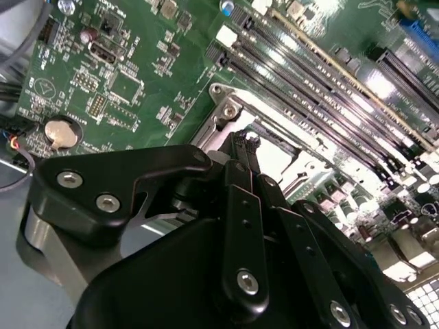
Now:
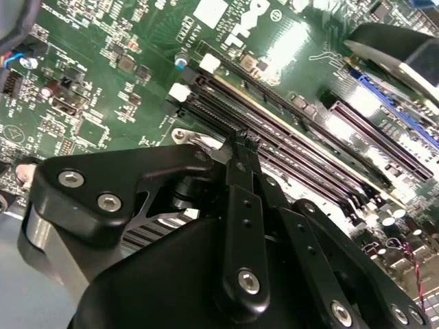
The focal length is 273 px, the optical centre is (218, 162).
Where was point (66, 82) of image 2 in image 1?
[106, 27]
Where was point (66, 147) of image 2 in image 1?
[98, 103]
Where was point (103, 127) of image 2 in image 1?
[138, 81]
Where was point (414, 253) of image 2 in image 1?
out of view
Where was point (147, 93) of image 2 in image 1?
[187, 43]
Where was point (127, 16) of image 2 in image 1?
out of view
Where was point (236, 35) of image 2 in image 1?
out of view
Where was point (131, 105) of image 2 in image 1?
[169, 56]
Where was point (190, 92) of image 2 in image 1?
[236, 38]
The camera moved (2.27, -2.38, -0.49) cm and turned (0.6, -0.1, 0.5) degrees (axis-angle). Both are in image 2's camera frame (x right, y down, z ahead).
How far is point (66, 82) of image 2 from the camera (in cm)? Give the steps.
In image 1: (106, 27)
Lens distortion: small
With the camera's turn undone = (106, 27) rotated by (-0.6, 0.1, -0.5) degrees = (106, 32)
Disparity in y = 32 - 82 = -50 px
Pixels from centre = 32 - 162 = -130 px
Depth = (focal length × move down - pixels from centre × move ahead) / disparity = (273 × (-2.38) - (-130) × (-0.49)) / (-50) = (-649.74 - 63.7) / (-50) = -713.44 / (-50) = 14.3 cm
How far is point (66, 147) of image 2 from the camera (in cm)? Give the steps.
In image 1: (98, 103)
Lens distortion: small
With the camera's turn undone = (98, 103) rotated by (-0.6, 0.1, -0.5) degrees = (98, 107)
Disparity in y = 107 - 147 = -40 px
Pixels from centre = 107 - 162 = -55 px
Depth = (focal length × move down - pixels from centre × move ahead) / disparity = (273 × (-2.38) - (-55) × (-0.49)) / (-40) = (-649.74 - 26.95) / (-40) = -676.69 / (-40) = 16.9 cm
